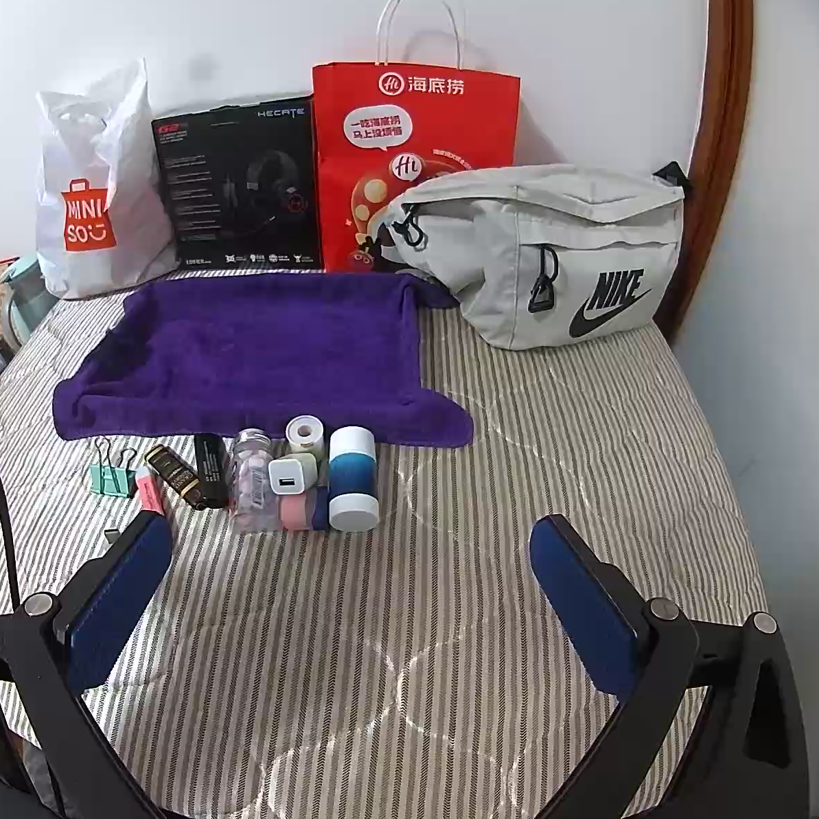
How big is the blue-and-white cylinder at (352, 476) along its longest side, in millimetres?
80 millimetres
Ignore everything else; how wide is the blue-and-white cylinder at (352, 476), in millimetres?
36 millimetres
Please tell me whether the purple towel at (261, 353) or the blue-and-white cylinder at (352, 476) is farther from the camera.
The purple towel
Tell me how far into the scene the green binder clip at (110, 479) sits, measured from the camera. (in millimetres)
328 millimetres
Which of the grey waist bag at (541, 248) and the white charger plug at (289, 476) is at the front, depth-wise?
The white charger plug
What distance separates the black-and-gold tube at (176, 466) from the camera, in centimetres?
33.4 centimetres
